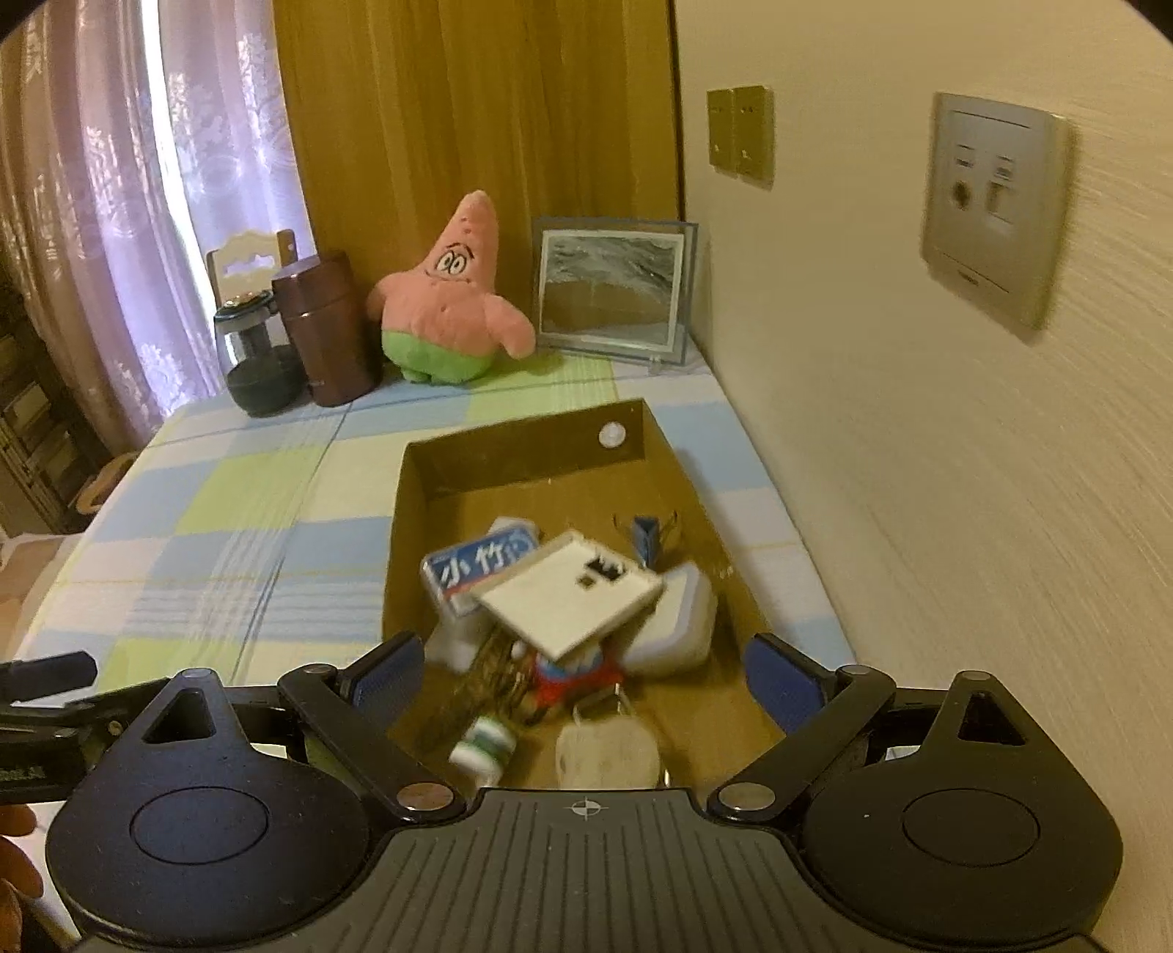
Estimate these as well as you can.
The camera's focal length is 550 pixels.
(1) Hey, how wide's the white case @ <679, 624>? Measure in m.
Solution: My estimate is 0.038 metres.
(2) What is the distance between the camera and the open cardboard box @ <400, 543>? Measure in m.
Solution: Roughly 0.371 metres from the viewpoint.
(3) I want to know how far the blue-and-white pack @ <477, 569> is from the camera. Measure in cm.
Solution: It's about 35.6 centimetres away.
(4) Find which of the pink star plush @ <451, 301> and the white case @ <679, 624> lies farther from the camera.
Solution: The pink star plush sits farther back.
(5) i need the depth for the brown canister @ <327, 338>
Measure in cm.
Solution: Estimated at 61.4 centimetres.
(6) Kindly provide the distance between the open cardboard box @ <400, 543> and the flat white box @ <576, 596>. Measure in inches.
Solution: Best guess: 5.3 inches.
